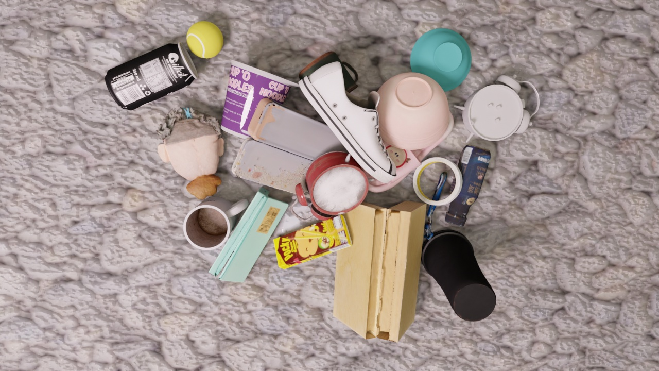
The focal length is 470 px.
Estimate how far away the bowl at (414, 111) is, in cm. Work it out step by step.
Edge pixels: (414, 72), (414, 150)
Physical span across the view ≈ 14.2 cm
Apparent span = 150 - 72 = 78 px
Depth = focal length * physical span / apparent span = 470 * 14.2 / 78 = 85.6 cm
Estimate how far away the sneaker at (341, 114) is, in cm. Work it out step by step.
Edge pixels: (314, 71), (395, 177)
Physical span across the view ≈ 23.3 cm
Apparent span = sqrt((395 - 314)^2 + (177 - 71)^2) = 133 px
Depth = focal length * physical span / apparent span = 470 * 23.3 / 133 = 82.3 cm
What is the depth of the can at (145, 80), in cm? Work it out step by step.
Edge pixels: (110, 93), (191, 58)
Physical span across the view ≈ 16.1 cm
Apparent span = sqrt((191 - 110)^2 + (93 - 58)^2) = 88 px
Depth = focal length * physical span / apparent span = 470 * 16.1 / 88 = 86.0 cm
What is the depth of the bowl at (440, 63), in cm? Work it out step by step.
Edge pixels: (416, 41), (468, 73)
Physical span across the view ≈ 11.7 cm
Apparent span = sqrt((468 - 416)^2 + (73 - 41)^2) = 61 px
Depth = focal length * physical span / apparent span = 470 * 11.7 / 61 = 90.1 cm
